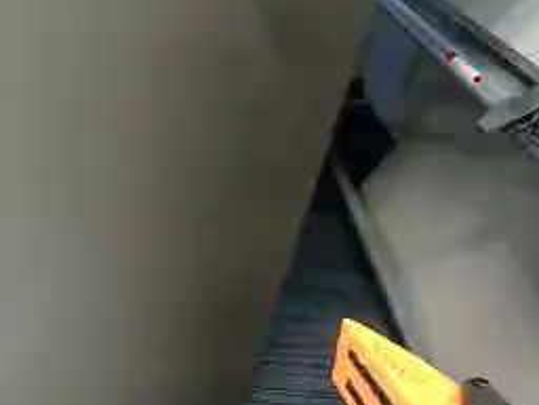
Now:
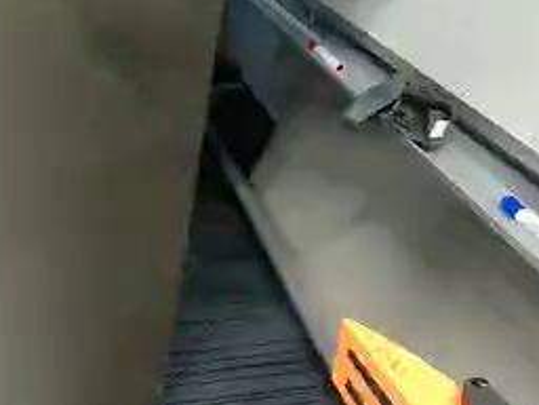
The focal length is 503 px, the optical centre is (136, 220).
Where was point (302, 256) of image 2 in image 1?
[405, 270]
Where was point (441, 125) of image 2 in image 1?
out of view
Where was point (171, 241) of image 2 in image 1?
[292, 213]
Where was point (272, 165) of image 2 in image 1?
[387, 182]
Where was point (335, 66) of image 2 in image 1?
[473, 77]
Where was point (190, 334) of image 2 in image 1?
[282, 327]
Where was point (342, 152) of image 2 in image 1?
[464, 169]
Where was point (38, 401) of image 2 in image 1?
[153, 335]
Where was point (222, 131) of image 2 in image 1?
[338, 142]
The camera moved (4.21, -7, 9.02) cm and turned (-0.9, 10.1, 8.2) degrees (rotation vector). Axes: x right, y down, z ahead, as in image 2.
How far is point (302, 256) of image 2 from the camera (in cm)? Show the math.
Match in image 1: (405, 270)
Lens distortion: small
With the camera's turn undone = (405, 270) rotated by (0.9, -10.1, -8.2) degrees = (303, 229)
Parallax in y = 229 - 256 = -27 px
Pixels from centre = 229 - 220 = 9 px
Depth = (focal length · move down - pixels from centre · move ahead) / parallax = (503 · (-7) - 9 · 9.02) / (-27) = (-3521 - 81.18) / (-27) = -3602.18 / (-27) = 133.4 cm
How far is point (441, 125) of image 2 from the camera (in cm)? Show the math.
Match in image 1: out of view, so can't triangulate
Estimated depth ≈ 71.2 cm
